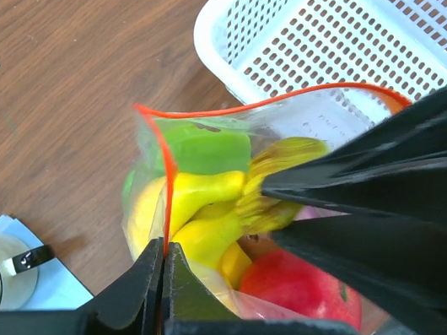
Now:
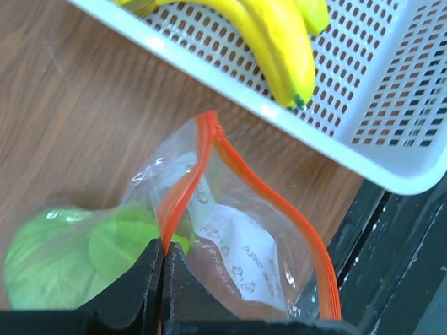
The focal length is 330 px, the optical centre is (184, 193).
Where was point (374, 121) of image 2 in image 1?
out of view
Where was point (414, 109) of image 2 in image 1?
out of view
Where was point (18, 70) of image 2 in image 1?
[187, 57]
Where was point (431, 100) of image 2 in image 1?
out of view
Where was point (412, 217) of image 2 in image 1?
out of view
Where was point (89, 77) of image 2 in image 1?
hidden
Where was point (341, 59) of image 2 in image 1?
out of view
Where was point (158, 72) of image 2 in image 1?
hidden
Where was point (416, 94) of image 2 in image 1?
out of view
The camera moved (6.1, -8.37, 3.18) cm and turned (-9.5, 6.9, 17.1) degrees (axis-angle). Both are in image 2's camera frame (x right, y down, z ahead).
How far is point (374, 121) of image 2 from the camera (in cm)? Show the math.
Same point in image 1: out of view, so can't triangulate
Estimated depth ≈ 32.9 cm
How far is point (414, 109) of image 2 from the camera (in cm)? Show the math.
Same point in image 1: out of view, so can't triangulate
Estimated depth ≈ 29.5 cm
